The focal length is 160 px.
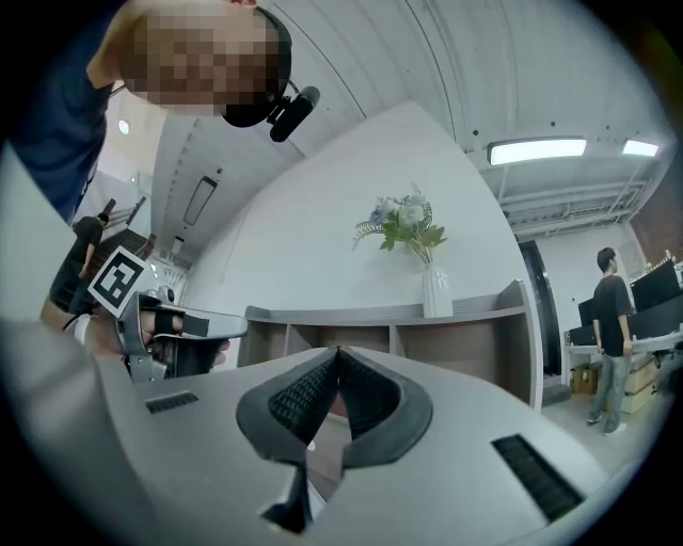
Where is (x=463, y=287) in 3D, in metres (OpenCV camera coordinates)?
(0.317, 0.043, 0.356)

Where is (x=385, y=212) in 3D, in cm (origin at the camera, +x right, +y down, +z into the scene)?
(9.6, -12.5, 32.7)

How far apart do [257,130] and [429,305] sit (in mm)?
2035

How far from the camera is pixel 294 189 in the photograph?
118.0cm

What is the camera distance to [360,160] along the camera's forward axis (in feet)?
2.736

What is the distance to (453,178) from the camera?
1.558ft

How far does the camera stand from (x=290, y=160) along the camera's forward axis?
5.056 ft

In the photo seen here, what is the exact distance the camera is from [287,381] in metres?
0.065

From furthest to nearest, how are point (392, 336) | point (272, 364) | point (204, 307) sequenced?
point (204, 307)
point (392, 336)
point (272, 364)

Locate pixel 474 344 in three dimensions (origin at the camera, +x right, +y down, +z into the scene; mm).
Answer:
(314, 175, 295)

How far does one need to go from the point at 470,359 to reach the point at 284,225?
1112 mm

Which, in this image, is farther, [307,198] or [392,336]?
[307,198]

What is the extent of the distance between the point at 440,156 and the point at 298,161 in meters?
1.428

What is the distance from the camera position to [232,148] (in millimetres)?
1331

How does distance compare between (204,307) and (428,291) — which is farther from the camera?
(204,307)

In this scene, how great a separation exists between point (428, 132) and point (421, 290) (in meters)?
0.846

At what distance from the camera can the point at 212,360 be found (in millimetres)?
154

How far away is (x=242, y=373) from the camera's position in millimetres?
66

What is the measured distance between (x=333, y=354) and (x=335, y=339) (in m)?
0.445

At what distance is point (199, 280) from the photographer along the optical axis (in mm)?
2185

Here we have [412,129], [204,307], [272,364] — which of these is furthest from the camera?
[204,307]

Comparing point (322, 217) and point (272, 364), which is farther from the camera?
point (322, 217)

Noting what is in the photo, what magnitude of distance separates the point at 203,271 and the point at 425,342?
3.111 metres
